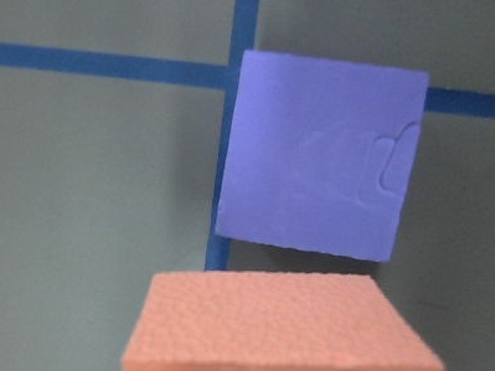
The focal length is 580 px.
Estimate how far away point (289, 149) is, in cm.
17.4
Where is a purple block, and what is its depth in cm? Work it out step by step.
Pixel: (325, 132)
Endpoints: (305, 250), (337, 60)
Span in the image = √((337 - 305)² + (250 - 60)²) = 193 px
Physical span ≈ 5.7 cm
Depth = focal length · physical span / span in the image = 580 · 5.7 / 193 = 17.1 cm
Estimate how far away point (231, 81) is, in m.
0.232
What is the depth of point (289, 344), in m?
0.109
